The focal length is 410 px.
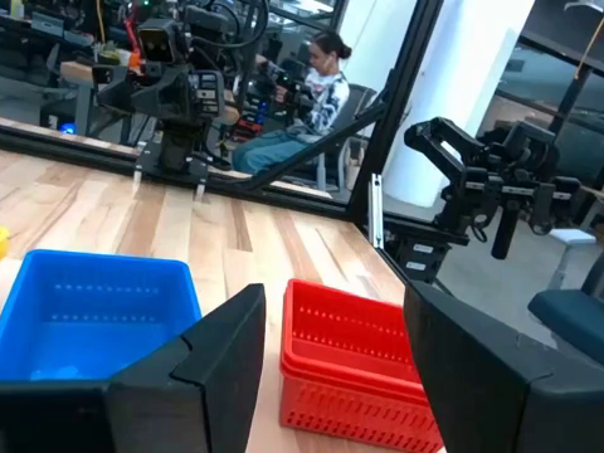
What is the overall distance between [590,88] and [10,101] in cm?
599.2

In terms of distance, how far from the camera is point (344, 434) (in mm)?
300

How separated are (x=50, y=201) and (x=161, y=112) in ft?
0.621

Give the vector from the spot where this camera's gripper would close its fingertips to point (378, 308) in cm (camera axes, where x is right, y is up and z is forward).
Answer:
(6.2, -5.6, 26.8)

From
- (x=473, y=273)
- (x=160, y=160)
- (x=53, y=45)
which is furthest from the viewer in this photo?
(x=53, y=45)

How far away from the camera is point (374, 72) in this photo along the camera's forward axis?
3068 mm

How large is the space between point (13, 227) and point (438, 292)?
1.597 ft

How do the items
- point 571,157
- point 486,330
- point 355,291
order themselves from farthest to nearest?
point 571,157 → point 355,291 → point 486,330

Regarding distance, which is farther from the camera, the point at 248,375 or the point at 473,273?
the point at 473,273

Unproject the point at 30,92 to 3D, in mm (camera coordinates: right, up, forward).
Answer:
(-2745, 1355, 4062)

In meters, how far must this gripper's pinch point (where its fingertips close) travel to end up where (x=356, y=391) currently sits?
0.193

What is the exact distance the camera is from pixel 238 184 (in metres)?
0.755

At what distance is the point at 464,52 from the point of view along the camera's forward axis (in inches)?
134.51

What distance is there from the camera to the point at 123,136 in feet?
9.144

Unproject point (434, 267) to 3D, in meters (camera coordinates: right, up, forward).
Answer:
(0.296, -0.092, 0.913)

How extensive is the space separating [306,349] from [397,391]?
108mm

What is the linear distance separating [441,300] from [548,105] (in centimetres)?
547.5

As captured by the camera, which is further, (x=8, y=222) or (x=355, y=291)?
(x=355, y=291)

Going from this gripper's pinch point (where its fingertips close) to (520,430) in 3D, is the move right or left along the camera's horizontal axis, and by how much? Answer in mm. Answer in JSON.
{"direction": "right", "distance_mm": 24}

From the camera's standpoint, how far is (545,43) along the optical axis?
440.3 cm

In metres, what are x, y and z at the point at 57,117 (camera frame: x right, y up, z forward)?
(-1.508, 0.670, 2.479)

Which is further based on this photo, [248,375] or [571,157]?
[571,157]

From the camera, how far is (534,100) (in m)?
4.601

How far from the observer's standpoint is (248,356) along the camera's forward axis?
8.2 centimetres

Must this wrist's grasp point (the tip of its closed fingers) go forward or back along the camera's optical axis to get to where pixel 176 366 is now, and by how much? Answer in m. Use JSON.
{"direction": "back", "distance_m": 0.047}

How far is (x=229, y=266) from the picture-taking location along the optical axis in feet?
1.659

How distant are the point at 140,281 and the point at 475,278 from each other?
3.024 m
